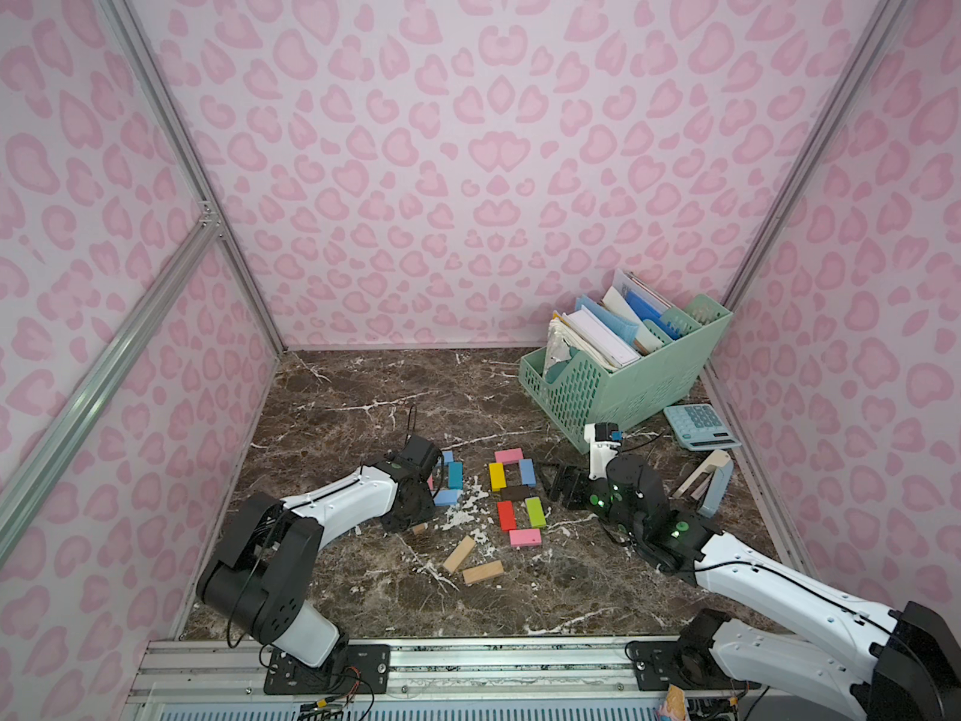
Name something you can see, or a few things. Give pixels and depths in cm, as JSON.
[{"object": "upright wooden block", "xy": [488, 569], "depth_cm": 84.4}, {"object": "green block", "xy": [534, 505], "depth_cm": 92.3}, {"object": "red block", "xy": [507, 512], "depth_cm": 92.2}, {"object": "dark brown block", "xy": [510, 492], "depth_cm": 94.9}, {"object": "wooden block diagonal", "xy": [452, 563], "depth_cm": 85.9}, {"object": "pink block", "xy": [522, 538], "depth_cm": 88.8}]
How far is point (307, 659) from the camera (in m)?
0.606
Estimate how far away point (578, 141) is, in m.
0.882
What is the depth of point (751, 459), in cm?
103.5
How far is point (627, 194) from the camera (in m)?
0.965
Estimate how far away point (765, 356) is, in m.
1.054
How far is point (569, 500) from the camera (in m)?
0.704
